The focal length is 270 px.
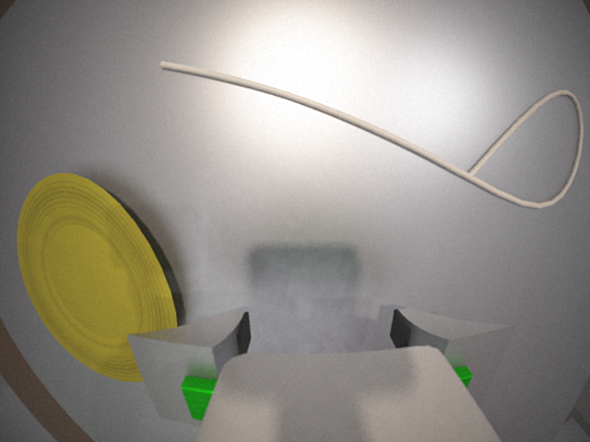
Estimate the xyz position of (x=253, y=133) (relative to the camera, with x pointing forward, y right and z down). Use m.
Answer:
(0.121, -0.020, -0.042)

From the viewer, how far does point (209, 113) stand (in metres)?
0.119

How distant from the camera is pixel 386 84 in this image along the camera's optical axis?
114 mm

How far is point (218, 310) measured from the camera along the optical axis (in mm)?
143

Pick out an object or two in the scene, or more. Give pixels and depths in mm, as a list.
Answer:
- plate (90,273): 137 mm

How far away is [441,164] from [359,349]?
0.115 metres

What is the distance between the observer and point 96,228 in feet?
0.417

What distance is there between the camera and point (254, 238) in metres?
0.133

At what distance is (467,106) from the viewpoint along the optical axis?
0.114m

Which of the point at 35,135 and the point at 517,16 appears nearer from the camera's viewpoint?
the point at 517,16

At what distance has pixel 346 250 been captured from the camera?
13.3 cm

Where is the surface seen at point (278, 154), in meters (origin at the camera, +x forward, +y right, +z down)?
(0.123, -0.008, -0.031)

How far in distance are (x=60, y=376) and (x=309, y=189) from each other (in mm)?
316

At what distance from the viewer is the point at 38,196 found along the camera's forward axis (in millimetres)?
116

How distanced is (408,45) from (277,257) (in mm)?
130

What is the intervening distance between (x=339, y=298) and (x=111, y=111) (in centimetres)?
16.6
